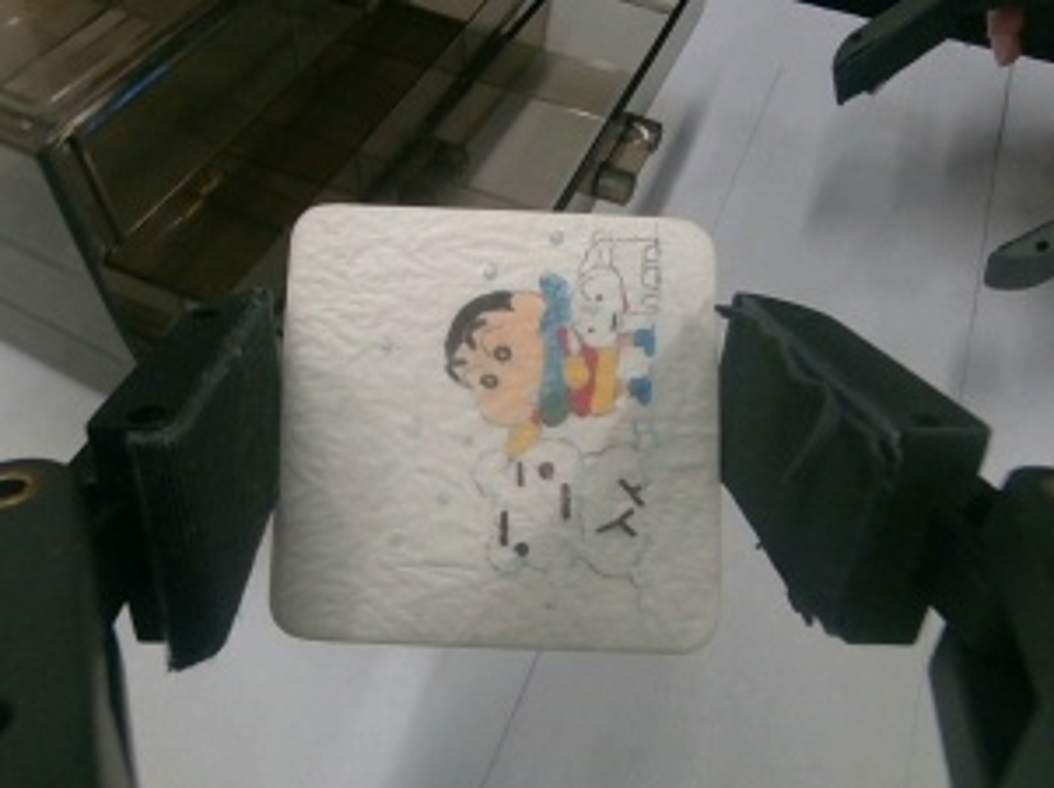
I'd like to know the width of the small white square pack.
a) 547 millimetres b) 54 millimetres c) 117 millimetres d) 253 millimetres

b)

